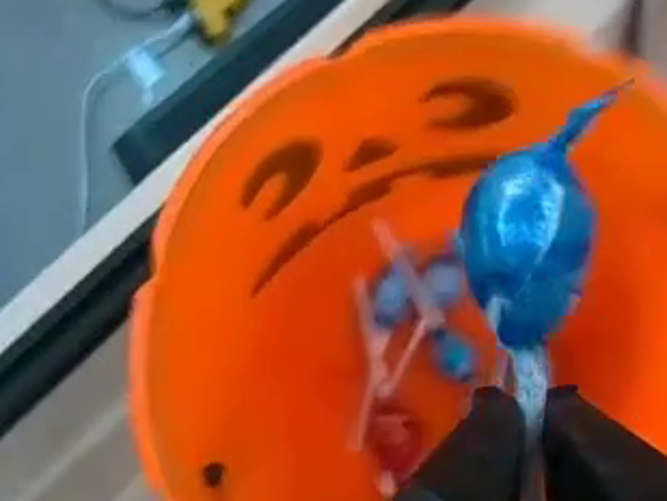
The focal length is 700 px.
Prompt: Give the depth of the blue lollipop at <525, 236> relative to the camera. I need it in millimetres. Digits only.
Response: 88

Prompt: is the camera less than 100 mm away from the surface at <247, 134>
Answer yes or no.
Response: no

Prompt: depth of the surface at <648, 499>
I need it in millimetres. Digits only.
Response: 63

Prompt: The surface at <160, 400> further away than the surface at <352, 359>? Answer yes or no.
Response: no

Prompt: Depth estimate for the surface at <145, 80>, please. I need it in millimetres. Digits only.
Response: 1281

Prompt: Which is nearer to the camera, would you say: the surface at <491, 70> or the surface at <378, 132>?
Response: surface at <491, 70>

